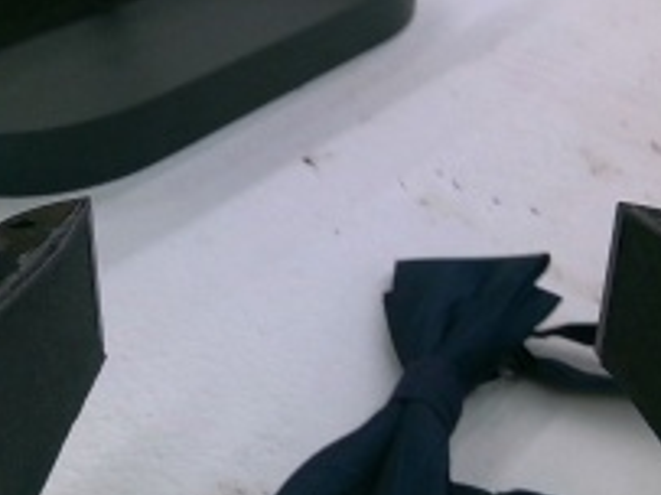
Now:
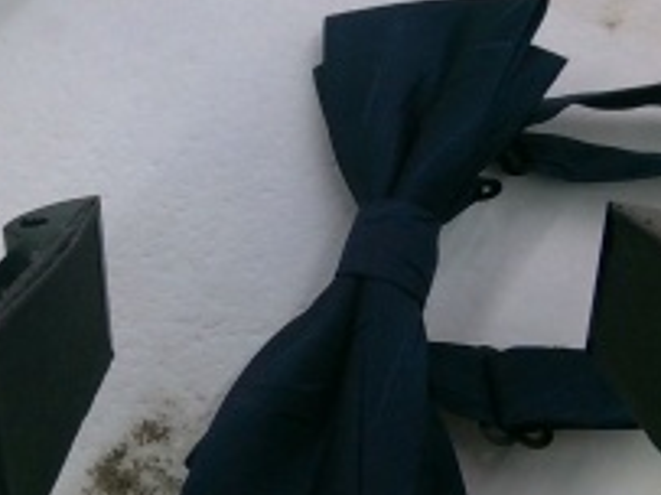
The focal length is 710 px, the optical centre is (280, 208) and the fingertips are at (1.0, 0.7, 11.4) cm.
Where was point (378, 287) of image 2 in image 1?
[418, 407]
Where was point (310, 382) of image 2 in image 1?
[356, 467]
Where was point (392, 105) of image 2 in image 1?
[438, 307]
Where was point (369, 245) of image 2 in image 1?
[414, 382]
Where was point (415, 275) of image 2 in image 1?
[445, 406]
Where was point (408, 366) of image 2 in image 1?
[434, 463]
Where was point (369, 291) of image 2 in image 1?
[411, 410]
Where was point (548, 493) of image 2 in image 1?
out of view
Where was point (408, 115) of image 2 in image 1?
[450, 314]
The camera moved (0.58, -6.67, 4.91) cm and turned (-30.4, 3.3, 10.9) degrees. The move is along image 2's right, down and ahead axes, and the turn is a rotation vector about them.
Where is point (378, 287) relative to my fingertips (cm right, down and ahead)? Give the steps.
In image 1: (418, 407)
Lens distortion: small
Corrected for the turn = (418, 407) rotated by (30.4, -3.3, -10.9) degrees = (374, -3)
Parallax in y = -3 - 287 = -290 px
Pixels from centre = -3 - 208 = -211 px
Depth = (focal length * move down - pixels from centre * move ahead) / parallax = (710 * (-6.67) - (-211) * 4.91) / (-290) = (-4735.7 - (-1036.01)) / (-290) = -3699.69 / (-290) = 12.8 cm
Right of the camera = (x - centre x) * depth / focal length = (378 - 280) * 12.8 / 710 = 1.8 cm
Down from the camera = (y - centre y) * depth / focal length = (287 - 208) * 12.8 / 710 = 1.4 cm
From the fingertips = (right, down, depth) - fingertips = (1.8, 1.4, 12.8) - (1.0, 0.7, 11.4) = (0.8, 0.7, 1.4) cm
Between the fingers? maybe
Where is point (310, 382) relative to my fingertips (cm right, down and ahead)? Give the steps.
In image 1: (356, 467)
Lens distortion: small
Corrected for the turn = (356, 467) rotated by (30.4, -3.3, -10.9) degrees = (322, 66)
Parallax in y = 66 - 382 = -316 px
Pixels from centre = 66 - 208 = -142 px
Depth = (focal length * move down - pixels from centre * move ahead) / parallax = (710 * (-6.67) - (-142) * 4.91) / (-316) = (-4735.7 - (-697.22)) / (-316) = -4038.48 / (-316) = 12.8 cm
Right of the camera = (x - centre x) * depth / focal length = (310 - 280) * 12.8 / 710 = 0.5 cm
Down from the camera = (y - centre y) * depth / focal length = (382 - 208) * 12.8 / 710 = 3.1 cm
From the fingertips = (right, down, depth) - fingertips = (0.5, 3.1, 12.8) - (1.0, 0.7, 11.4) = (-0.5, 2.4, 1.4) cm
Between the fingers? no
